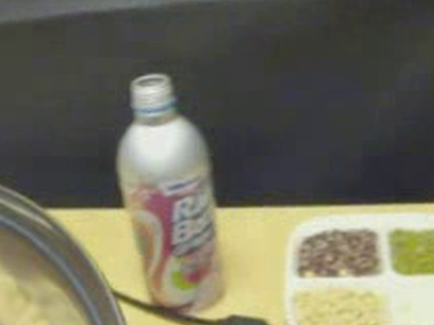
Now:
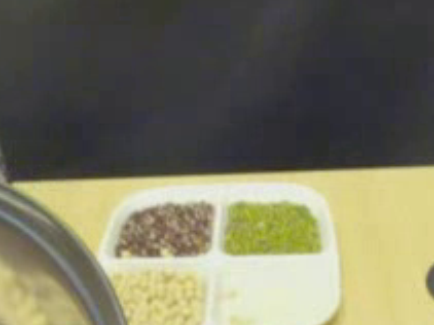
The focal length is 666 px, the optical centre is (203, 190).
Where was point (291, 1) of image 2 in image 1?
[429, 49]
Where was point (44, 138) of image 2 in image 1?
hidden
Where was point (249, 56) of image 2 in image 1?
[390, 98]
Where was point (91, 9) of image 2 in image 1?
[250, 50]
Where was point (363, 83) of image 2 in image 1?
out of view
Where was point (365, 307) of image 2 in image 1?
out of view
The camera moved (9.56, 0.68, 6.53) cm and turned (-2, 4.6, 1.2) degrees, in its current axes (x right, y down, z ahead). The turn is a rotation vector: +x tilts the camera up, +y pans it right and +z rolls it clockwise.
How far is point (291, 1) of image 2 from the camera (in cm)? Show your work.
In image 1: (429, 49)
Lens distortion: too large to triangulate
Estimated depth ≈ 58.2 cm
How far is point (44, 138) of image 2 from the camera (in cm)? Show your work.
In image 1: hidden, so can't triangulate
Estimated depth ≈ 67.3 cm
